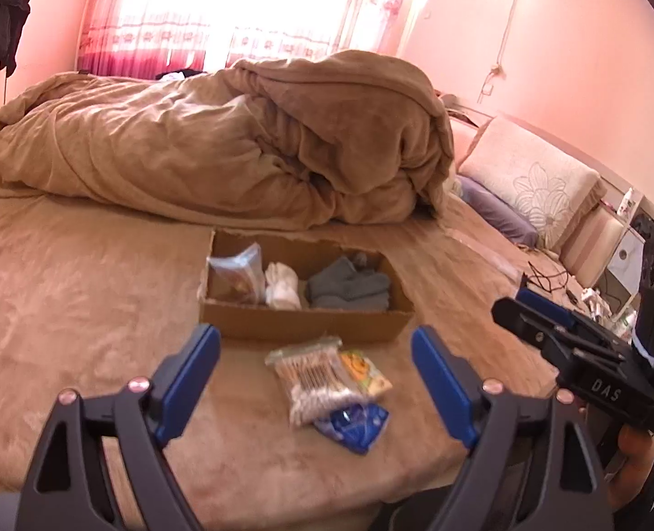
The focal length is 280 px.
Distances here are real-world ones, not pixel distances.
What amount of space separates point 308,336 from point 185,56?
8.891ft

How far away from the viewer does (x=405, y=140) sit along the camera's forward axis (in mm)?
446

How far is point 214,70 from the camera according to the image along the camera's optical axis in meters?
1.931

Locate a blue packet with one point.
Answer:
(354, 422)

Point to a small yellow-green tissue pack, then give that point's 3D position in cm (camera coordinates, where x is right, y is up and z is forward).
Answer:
[363, 369], at (4.1, -11.2, 28.7)

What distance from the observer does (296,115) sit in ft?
1.416

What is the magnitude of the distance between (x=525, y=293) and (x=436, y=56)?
2603 millimetres

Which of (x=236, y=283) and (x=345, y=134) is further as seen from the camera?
(x=345, y=134)

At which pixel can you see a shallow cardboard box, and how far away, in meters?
[297, 324], 0.295 meters

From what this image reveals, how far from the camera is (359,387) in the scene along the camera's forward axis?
0.864 feet

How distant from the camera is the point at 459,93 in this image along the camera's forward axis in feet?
5.499

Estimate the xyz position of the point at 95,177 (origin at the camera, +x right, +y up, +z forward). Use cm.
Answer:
(-41.6, 15.7, 35.8)

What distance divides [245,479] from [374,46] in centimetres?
322.5

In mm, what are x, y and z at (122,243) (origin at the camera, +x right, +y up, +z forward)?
(-314, 31, 346)

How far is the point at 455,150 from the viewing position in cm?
146.2

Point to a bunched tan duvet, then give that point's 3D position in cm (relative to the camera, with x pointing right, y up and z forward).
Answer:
(224, 143), at (-16.4, 19.7, 40.2)

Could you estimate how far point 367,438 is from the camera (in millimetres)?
244

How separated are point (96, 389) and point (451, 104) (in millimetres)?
2331

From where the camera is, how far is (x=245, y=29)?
176.4cm

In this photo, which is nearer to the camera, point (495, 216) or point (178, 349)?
point (178, 349)

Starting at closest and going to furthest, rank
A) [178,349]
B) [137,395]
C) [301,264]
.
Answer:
[137,395] < [178,349] < [301,264]

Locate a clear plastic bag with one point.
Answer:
(236, 271)
